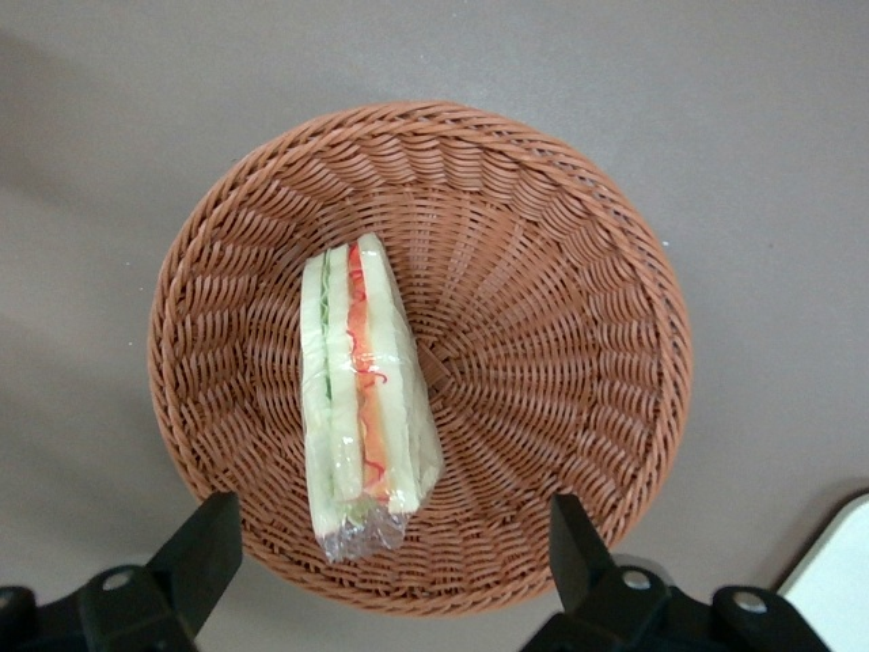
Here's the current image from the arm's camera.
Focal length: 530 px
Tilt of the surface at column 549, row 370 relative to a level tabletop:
1°
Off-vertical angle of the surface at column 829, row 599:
90°
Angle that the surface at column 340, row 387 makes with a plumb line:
45°
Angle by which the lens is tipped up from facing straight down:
14°
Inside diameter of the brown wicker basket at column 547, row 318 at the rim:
10.7 inches
